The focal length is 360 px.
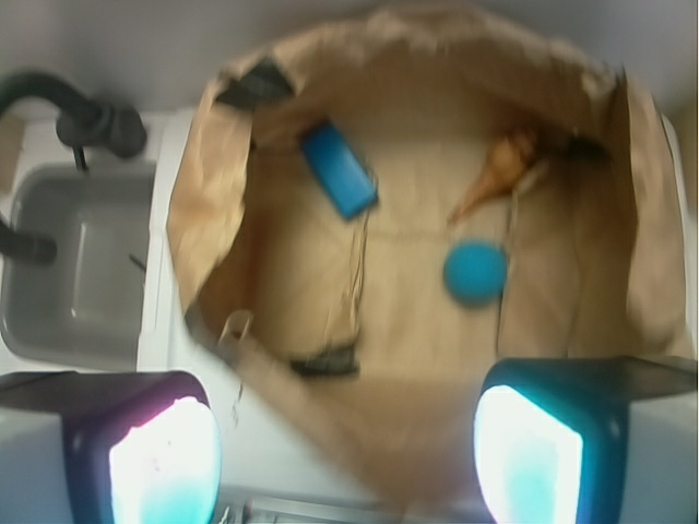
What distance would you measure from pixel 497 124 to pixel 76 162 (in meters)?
0.378

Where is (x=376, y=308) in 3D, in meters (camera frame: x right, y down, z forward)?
(0.031, 0.029, 0.257)

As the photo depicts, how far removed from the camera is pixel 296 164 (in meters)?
0.275

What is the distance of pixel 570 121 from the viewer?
194mm

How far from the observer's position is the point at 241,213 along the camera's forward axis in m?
0.175

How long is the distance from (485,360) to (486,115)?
0.168m

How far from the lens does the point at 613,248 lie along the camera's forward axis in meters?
0.198

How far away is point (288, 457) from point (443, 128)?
265 millimetres

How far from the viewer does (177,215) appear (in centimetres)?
17.7

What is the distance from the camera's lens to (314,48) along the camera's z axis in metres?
0.173

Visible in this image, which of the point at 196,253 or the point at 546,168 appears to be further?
the point at 546,168

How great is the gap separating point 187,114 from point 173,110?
0.017 m

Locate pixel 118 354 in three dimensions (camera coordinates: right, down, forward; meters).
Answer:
(-0.201, 0.082, 0.330)

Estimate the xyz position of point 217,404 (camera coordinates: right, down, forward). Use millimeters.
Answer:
(-88, 105, 273)

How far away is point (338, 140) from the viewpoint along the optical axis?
0.256 m

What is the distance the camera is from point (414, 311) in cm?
25.4

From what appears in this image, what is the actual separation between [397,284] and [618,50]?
0.206 m

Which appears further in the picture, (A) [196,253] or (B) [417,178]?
(B) [417,178]

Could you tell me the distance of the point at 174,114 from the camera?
315 millimetres

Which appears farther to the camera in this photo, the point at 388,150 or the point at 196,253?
the point at 388,150

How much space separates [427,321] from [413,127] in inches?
5.50
